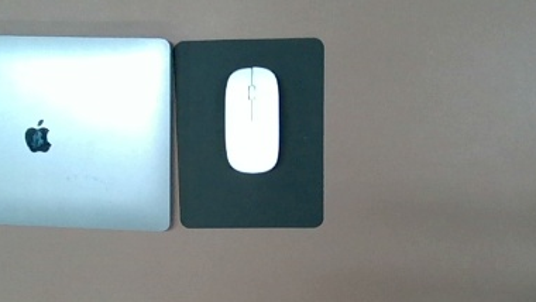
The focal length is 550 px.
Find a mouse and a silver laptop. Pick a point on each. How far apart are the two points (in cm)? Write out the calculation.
Mouse: at (253, 91), depth ≈ 59.7 cm
Silver laptop: at (34, 130), depth ≈ 61.5 cm
Offset across the image ≈ 25.0 cm
Depth offset = 61.5 - 59.7 = 1.8 cm
Distance = sqrt(offset across the image^2 + depth offset^2) = sqrt(25.0^2 + 1.8^2) = 25.1 cm
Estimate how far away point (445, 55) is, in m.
0.587
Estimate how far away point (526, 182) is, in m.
0.607
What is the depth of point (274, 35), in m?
0.590
